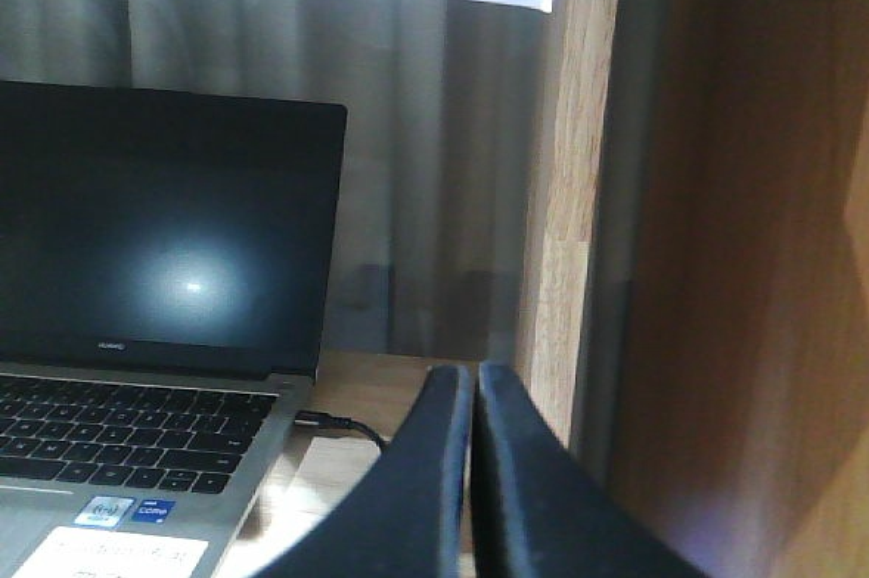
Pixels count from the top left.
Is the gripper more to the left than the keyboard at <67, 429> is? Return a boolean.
false
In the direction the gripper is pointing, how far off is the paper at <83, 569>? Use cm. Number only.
17
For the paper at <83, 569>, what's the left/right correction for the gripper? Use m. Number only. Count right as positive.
-0.18
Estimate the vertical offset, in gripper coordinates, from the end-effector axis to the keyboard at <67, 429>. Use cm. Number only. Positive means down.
20
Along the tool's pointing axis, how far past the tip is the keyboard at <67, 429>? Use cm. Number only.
28
